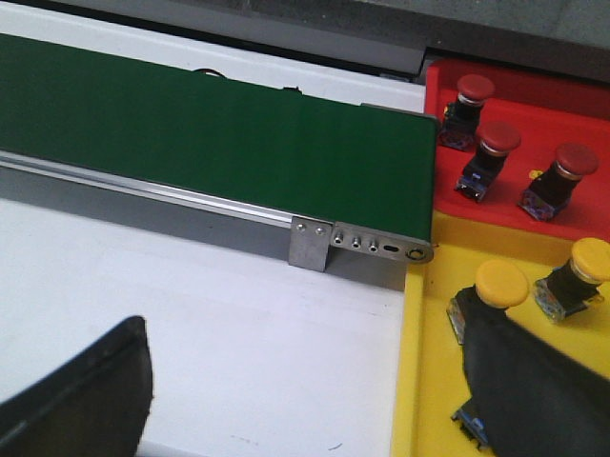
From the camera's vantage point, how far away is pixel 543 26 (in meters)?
0.527

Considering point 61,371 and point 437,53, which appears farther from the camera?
point 437,53

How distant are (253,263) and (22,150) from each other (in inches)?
8.33

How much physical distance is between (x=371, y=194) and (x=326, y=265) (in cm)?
8.1

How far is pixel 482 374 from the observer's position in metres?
0.104

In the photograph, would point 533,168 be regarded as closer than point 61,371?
No

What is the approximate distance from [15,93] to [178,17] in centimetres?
25.9

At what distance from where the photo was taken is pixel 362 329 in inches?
15.27

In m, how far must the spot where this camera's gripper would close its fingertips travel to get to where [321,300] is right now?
0.289

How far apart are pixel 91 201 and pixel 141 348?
38.8cm

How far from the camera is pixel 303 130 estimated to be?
16.92 inches

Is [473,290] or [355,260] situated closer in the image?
[473,290]

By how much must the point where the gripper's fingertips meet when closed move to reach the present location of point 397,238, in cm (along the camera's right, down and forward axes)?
(7.1, -1.6, 24.5)

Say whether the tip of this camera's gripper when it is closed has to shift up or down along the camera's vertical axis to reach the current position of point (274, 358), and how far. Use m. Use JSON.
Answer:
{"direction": "down", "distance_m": 0.078}

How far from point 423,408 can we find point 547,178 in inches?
9.57

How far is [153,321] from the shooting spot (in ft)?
1.249

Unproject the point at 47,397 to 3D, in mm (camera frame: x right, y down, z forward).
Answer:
(-42, 30, 78)

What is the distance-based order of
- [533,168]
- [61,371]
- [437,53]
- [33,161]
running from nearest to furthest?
[61,371]
[33,161]
[533,168]
[437,53]

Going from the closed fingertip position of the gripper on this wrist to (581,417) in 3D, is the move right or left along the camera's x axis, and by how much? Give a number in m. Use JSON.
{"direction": "right", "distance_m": 0.038}

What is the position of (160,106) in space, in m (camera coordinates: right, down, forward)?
(-0.131, -0.103, 0.436)

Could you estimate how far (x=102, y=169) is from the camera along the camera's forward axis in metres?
0.383

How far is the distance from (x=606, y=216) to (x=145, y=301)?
452mm

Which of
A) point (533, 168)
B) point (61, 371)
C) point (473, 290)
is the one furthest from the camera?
point (533, 168)

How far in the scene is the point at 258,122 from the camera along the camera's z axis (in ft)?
1.419

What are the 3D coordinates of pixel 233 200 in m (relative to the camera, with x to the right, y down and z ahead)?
(-0.055, -0.014, 0.375)

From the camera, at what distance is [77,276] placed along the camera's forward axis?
1.316 feet

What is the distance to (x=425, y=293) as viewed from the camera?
0.412m
